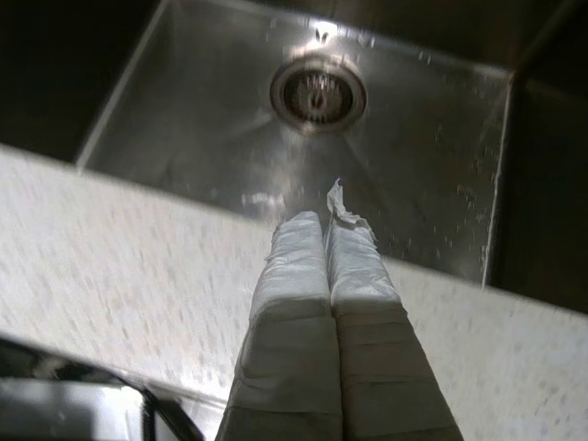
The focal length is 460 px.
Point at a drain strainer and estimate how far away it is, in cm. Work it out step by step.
Position in the image: (318, 96)
Endpoints: (270, 96), (365, 96)
Span in pixels = 365 − 270 = 95 px
Physical span ≈ 11.8 cm
Depth = focal length × physical span ÷ span in pixels = 460 × 11.8 ÷ 95 = 57.1 cm
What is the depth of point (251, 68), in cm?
58.3
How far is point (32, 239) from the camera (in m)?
0.245
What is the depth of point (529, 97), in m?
0.547
